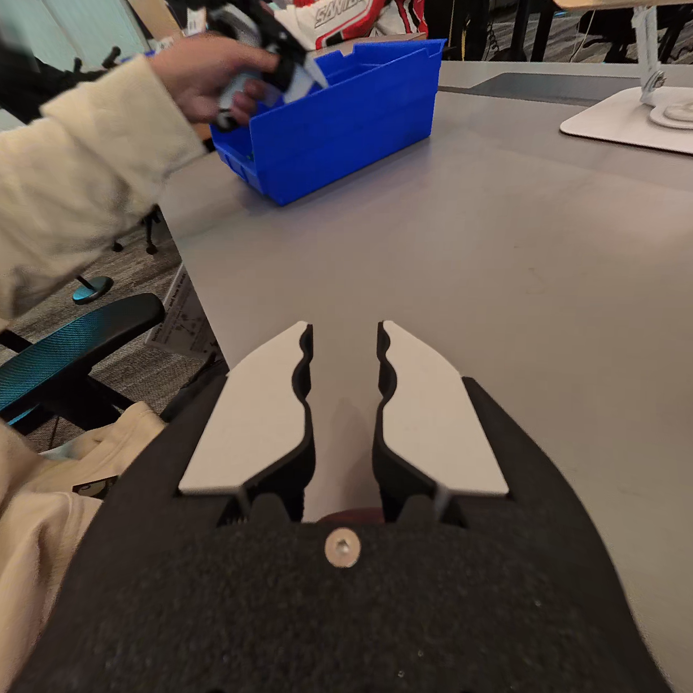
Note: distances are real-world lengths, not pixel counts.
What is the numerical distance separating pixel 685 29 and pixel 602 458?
3698 mm

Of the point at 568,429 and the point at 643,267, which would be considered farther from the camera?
the point at 643,267

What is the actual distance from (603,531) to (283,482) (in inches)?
6.06

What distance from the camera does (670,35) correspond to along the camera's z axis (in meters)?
1.36

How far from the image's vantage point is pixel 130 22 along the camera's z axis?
3.30 meters

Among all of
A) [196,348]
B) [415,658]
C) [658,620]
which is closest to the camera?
[415,658]

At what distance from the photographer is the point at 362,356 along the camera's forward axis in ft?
0.71

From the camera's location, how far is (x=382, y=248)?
0.30 metres

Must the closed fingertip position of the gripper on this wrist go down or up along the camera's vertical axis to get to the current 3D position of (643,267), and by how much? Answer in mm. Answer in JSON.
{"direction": "up", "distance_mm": 49}

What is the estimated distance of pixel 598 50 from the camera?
228.4 cm

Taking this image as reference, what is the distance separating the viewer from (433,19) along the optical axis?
3.779 ft

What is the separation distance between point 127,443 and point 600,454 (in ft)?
1.29

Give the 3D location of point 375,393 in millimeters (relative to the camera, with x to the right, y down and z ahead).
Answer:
(20, 32, 197)

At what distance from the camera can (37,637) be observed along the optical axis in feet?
0.59

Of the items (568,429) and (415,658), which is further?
(568,429)

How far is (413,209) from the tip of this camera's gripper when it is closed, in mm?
249

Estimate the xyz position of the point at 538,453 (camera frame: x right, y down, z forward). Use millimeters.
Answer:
(46, 26, 70)

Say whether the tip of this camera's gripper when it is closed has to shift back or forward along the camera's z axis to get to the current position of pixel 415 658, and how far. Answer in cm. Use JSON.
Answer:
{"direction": "back", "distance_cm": 10.5}

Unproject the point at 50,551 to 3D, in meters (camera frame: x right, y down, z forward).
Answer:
(-0.204, 0.141, 0.201)

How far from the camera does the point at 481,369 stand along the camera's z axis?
0.19 metres

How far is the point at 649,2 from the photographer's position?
0.838 ft

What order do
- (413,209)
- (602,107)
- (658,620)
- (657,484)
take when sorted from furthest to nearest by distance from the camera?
(602,107) > (413,209) > (657,484) > (658,620)

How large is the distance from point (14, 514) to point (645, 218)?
55.6 centimetres

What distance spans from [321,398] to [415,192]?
288 millimetres

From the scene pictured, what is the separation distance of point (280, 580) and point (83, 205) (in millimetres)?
428

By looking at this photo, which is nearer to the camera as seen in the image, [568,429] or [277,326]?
[568,429]

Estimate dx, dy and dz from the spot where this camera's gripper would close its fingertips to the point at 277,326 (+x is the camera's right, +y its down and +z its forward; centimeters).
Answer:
(-6.0, -0.8, 11.2)
